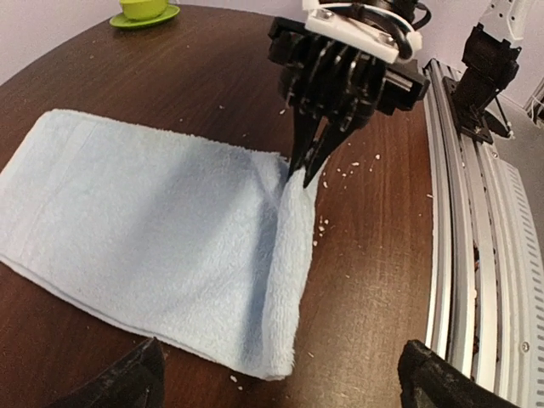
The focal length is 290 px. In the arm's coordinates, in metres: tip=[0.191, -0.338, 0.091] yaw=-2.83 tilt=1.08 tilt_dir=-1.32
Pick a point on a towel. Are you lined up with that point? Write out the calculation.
Towel: at (174, 235)
Going straight down, the gripper lands at: (269, 376)
Error right in the image ≈ -0.070 m
Error up in the image ≈ 0.090 m
Image right, in the arm's axes = (cos(yaw), sin(yaw)) = (cos(-2.83), sin(-2.83)) = (-0.952, -0.307)
Image up, in the arm's axes = (-sin(yaw), cos(yaw)) = (0.307, -0.952)
Move = error right × image right + error up × image up = -0.070 × (-0.952, -0.307) + 0.090 × (0.307, -0.952) = (0.094, -0.064) m
Goal = tip + move = (0.191, -0.338) + (0.094, -0.064) = (0.285, -0.402) m
Length of the move = √(0.094² + (-0.064)²) = 0.114 m
Lined up (within 0.02 m)? 0.114 ≥ 0.02, so no
